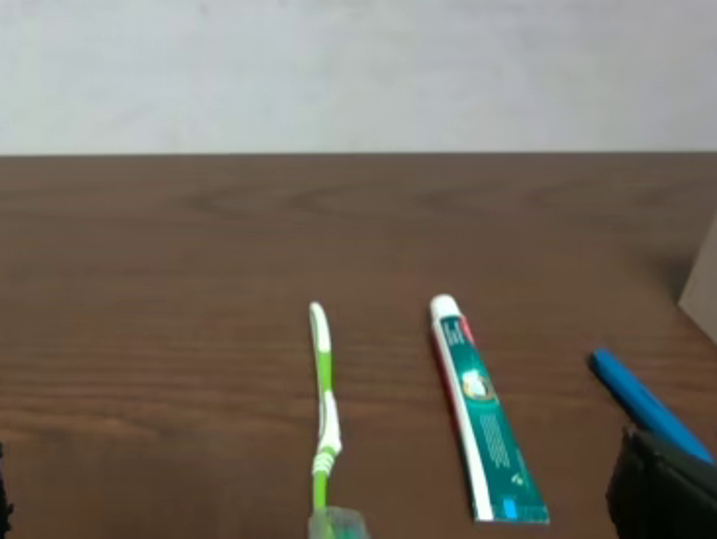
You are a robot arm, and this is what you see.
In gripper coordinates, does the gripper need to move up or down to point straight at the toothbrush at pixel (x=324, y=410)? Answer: Down.
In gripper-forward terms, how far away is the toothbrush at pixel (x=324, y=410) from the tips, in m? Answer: 0.186 metres forward.
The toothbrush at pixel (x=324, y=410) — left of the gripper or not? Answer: Nope.
